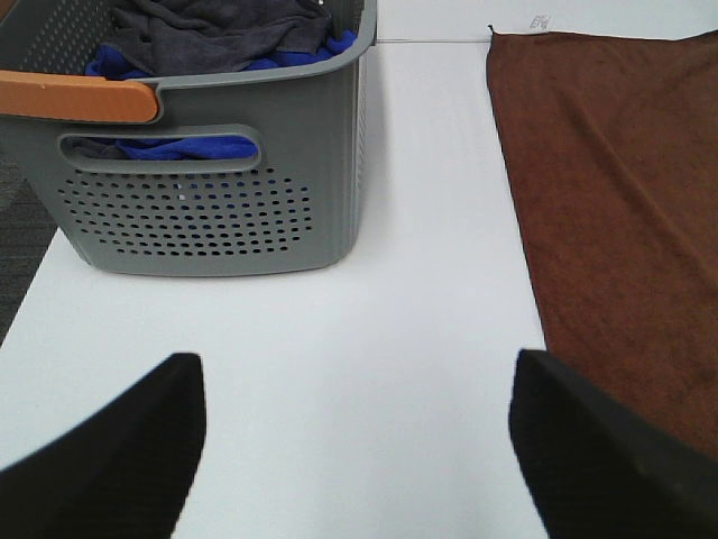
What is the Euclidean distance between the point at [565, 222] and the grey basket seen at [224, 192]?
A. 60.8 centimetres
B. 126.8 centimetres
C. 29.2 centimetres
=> C
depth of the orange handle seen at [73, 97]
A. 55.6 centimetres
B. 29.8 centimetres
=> B
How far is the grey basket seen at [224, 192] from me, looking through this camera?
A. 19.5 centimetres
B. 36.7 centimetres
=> B
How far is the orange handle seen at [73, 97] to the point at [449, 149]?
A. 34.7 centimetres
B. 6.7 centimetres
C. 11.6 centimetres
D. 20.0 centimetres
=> A
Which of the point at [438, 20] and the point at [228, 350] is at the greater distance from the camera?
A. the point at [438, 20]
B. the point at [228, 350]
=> A
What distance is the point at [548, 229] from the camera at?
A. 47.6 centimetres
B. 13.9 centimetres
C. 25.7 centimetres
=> A
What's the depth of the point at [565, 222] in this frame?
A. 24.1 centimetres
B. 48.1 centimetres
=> B
